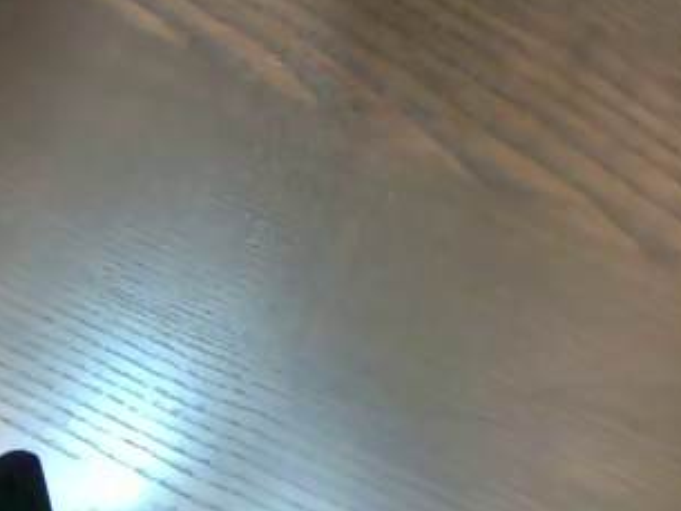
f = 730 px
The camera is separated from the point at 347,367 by three hundred twenty-six millimetres.
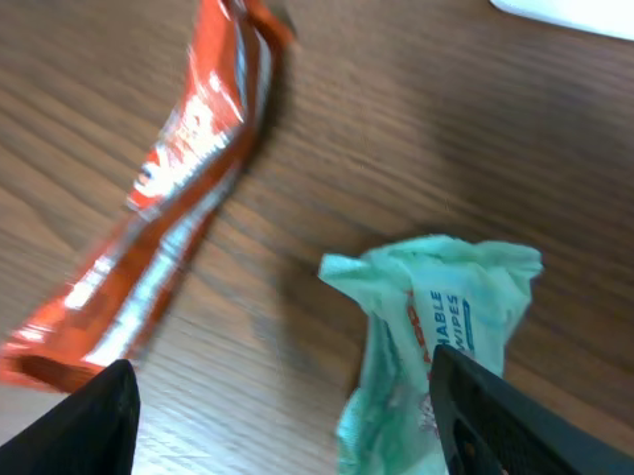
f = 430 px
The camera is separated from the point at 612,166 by one hundred ninety-two millimetres.
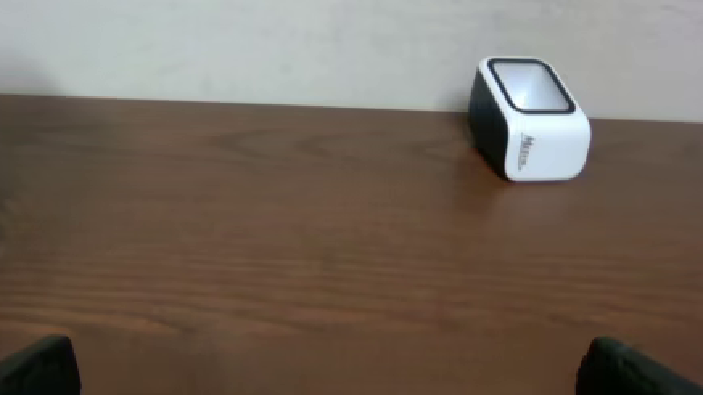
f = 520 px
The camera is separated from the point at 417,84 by six hundred twelve millimetres.
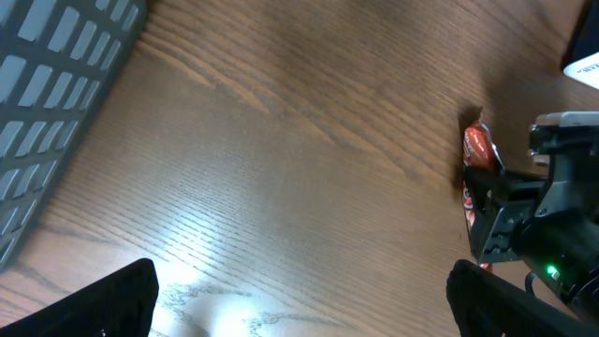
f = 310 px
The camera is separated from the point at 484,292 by seventy-seven millimetres.
